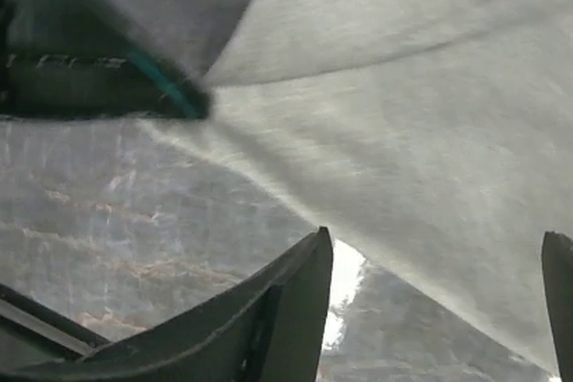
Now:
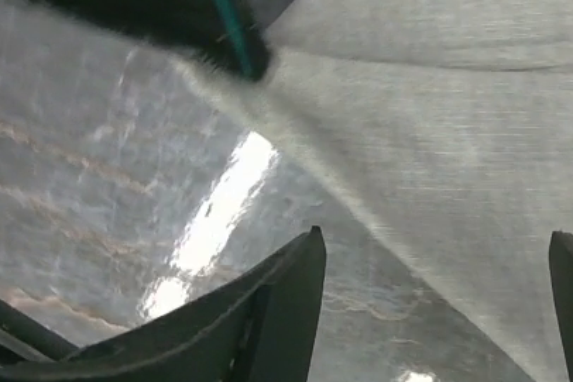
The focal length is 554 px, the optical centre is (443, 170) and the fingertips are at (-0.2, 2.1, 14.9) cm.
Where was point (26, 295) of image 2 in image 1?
[91, 316]
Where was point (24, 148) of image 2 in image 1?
[69, 206]
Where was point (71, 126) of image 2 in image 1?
[95, 182]
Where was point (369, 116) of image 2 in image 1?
[295, 124]
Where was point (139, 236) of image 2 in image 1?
[154, 257]
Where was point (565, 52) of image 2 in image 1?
[461, 23]
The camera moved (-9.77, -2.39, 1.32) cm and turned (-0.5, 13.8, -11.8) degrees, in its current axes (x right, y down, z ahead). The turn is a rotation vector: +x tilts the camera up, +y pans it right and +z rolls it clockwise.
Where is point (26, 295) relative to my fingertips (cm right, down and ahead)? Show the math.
In image 1: (91, 316)
Lens distortion: small
With the camera's turn undone = (91, 316) rotated by (0.5, -13.8, 11.8) degrees = (-164, 236)
Parallax in x = -164 - 26 = -190 px
Pixels from centre = -164 - 443 = -607 px
Depth = (focal length × move right - pixels from centre × move ahead) / parallax = (554 × (-9.77) - (-607) × 1.32) / (-190) = (-5412.58 - (-801.24)) / (-190) = -4611.34 / (-190) = 24.3 cm
Right of the camera ≈ -18.6 cm
Down from the camera ≈ 5.6 cm
From the fingertips = (right, down, depth) - fingertips = (-18.6, 5.6, 24.3) - (-0.2, 2.1, 14.9) = (-18.4, 3.5, 9.4) cm
Between the fingers? no
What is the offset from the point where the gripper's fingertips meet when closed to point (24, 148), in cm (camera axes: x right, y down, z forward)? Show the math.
In image 1: (69, 206)
Lens distortion: small
With the camera's turn undone = (69, 206) rotated by (0.5, -13.8, 11.8) degrees = (-166, 98)
Parallax in x = -166 - 24 = -190 px
Pixels from centre = -166 - 443 = -609 px
Depth = (focal length × move right - pixels from centre × move ahead) / parallax = (554 × (-9.77) - (-609) × 1.32) / (-190) = (-5412.58 - (-803.88)) / (-190) = -4608.7 / (-190) = 24.3 cm
Right of the camera ≈ -18.6 cm
Down from the camera ≈ -1.0 cm
From the fingertips = (right, down, depth) - fingertips = (-18.6, -1.0, 24.3) - (-0.2, 2.1, 14.9) = (-18.4, -3.1, 9.4) cm
Between the fingers? no
